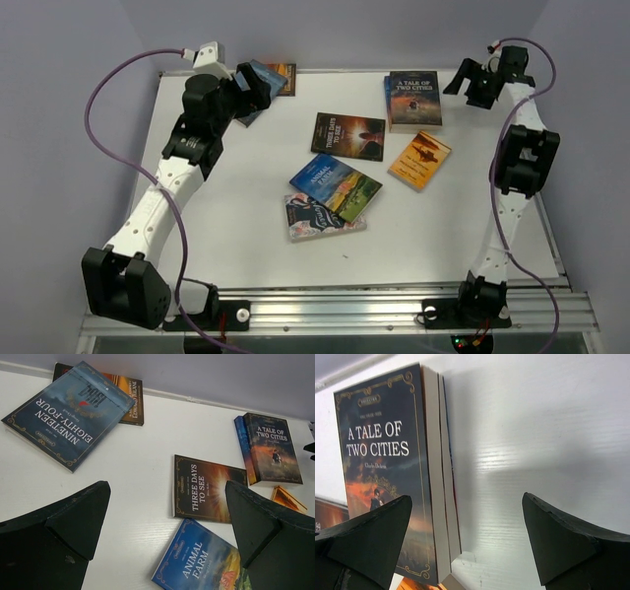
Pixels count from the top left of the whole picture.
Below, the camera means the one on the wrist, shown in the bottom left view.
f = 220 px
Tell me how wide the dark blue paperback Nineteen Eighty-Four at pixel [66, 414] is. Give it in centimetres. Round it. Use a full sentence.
Edge to edge, the dark blue paperback Nineteen Eighty-Four at pixel [66, 414] spans 15 centimetres.
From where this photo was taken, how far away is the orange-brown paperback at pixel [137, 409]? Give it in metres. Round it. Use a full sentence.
The depth of the orange-brown paperback at pixel [137, 409] is 0.51 metres.
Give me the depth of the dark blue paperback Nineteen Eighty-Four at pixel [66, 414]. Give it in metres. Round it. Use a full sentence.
Looking through the camera, the dark blue paperback Nineteen Eighty-Four at pixel [66, 414] is about 0.41 metres away.
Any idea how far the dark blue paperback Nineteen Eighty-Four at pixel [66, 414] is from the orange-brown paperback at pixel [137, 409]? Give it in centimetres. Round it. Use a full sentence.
The vector from the dark blue paperback Nineteen Eighty-Four at pixel [66, 414] to the orange-brown paperback at pixel [137, 409] has a length of 16 centimetres.
